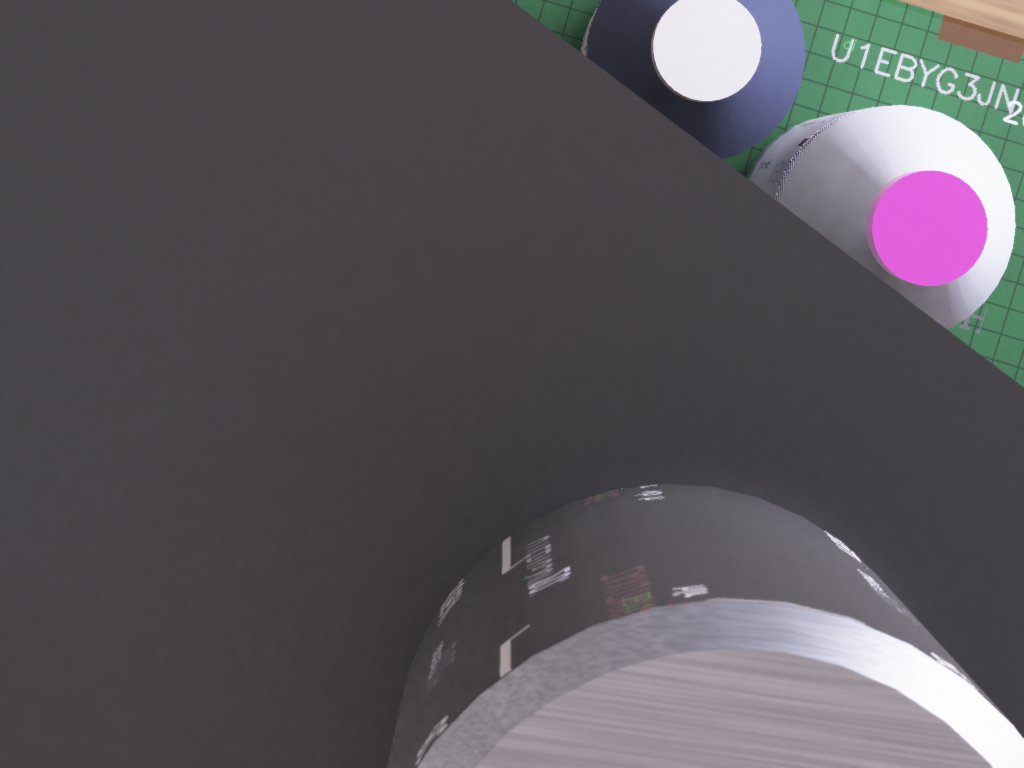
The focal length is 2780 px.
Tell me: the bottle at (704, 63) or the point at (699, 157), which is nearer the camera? the point at (699, 157)
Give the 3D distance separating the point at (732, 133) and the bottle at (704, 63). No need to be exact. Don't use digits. four centimetres
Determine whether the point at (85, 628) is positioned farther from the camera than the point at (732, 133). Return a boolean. false
